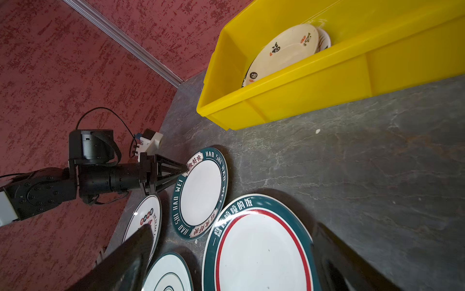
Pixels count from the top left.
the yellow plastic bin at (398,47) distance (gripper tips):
21.3 cm
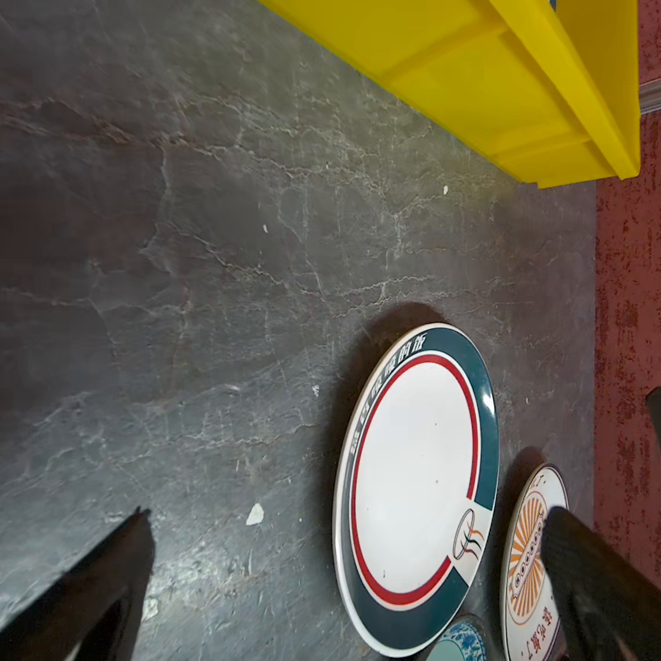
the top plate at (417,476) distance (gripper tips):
18.2 cm
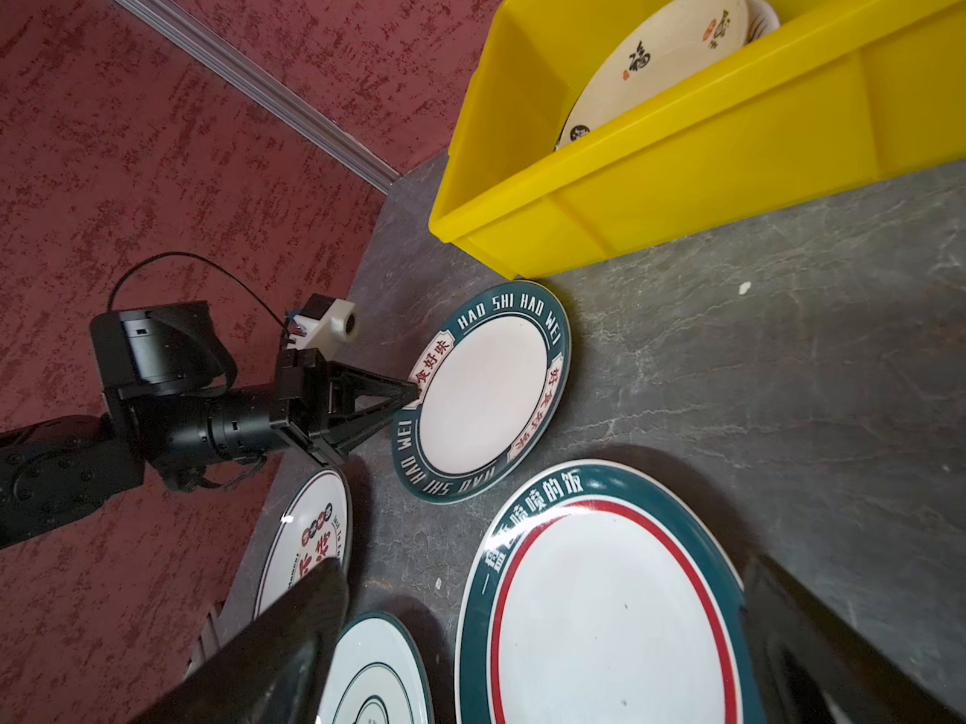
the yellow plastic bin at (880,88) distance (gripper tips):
20.1 cm
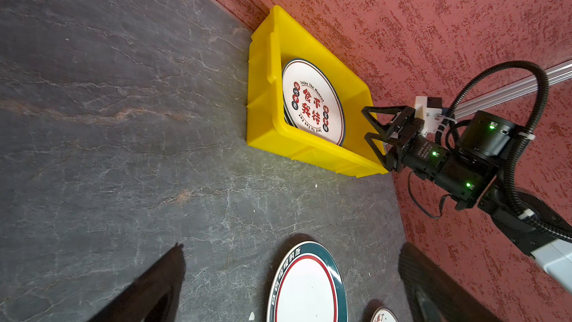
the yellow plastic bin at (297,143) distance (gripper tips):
25.9 cm
